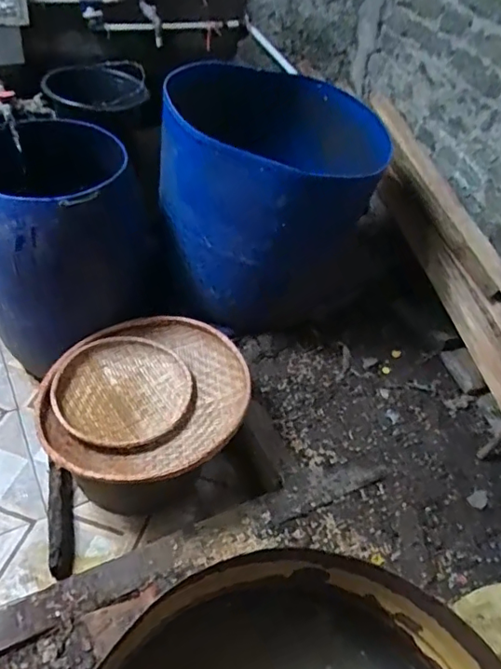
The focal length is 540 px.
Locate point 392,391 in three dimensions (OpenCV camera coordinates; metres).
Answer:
(0.464, 0.187, 1.750)

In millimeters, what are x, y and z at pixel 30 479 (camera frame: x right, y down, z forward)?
(-642, 422, 1561)

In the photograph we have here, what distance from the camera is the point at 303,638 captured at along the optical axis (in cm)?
84.1

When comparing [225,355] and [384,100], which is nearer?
[225,355]

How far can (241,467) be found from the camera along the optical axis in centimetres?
156.9

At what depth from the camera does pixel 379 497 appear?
4.864 ft

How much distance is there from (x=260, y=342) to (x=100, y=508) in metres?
0.71

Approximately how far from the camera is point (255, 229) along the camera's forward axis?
145.0 cm

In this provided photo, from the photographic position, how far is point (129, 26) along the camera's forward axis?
2093mm

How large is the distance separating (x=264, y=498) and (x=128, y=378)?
51.8 centimetres

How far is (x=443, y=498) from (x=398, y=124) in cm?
129.7

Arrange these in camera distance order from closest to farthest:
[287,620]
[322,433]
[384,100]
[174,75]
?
[287,620] → [174,75] → [322,433] → [384,100]

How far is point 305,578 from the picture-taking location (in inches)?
34.14

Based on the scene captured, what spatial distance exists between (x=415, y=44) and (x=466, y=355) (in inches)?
40.98

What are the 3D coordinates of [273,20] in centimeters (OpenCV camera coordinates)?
(9.7, -133.0, 226.9)

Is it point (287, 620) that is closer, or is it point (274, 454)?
point (287, 620)

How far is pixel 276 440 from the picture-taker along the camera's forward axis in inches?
62.28

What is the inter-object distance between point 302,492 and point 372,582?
0.73m

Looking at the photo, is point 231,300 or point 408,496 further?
point 231,300

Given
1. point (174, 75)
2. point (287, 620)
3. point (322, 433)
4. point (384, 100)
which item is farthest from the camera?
point (384, 100)

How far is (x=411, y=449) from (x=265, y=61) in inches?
73.54

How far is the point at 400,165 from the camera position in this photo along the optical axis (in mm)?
1915

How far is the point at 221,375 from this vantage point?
1.53 metres
